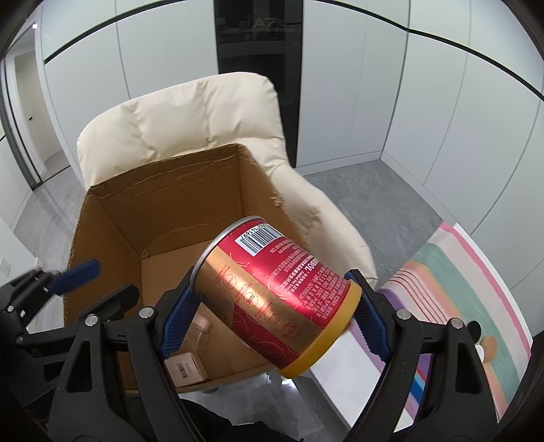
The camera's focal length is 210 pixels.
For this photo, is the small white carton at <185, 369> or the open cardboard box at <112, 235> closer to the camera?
small white carton
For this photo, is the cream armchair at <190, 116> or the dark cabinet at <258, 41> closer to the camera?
cream armchair
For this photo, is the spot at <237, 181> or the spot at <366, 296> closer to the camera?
spot at <366, 296>
